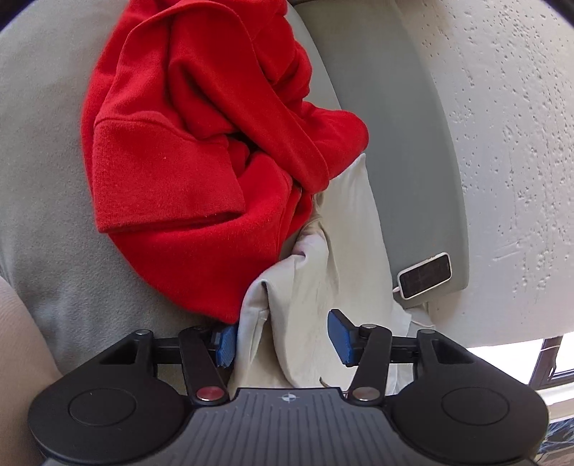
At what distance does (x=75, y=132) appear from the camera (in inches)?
3.06

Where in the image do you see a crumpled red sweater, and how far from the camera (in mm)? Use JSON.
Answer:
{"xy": [187, 151], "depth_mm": 111}

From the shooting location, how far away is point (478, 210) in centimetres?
64.4

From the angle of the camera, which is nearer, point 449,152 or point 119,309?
point 119,309

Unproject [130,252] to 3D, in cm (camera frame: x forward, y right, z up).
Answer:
(8.6, -5.9, 0.0)

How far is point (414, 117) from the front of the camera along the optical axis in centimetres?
52.7

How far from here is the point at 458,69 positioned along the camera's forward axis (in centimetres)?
50.0

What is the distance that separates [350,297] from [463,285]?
1.633 ft

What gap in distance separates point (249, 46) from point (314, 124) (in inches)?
4.81

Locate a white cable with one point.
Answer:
(396, 290)

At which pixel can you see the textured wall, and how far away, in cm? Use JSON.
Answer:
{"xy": [502, 143], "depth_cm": 52.9}

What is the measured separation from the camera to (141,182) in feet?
0.283

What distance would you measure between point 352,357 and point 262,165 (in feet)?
0.390

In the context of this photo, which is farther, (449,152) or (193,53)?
(449,152)

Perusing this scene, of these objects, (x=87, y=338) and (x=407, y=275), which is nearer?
(x=87, y=338)

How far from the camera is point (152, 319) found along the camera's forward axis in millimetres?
108

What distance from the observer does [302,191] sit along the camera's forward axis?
0.231m

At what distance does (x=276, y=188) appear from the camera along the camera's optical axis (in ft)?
0.511

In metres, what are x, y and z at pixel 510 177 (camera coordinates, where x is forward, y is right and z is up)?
(0.553, 0.641, 0.215)

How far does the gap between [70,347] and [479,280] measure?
968 mm
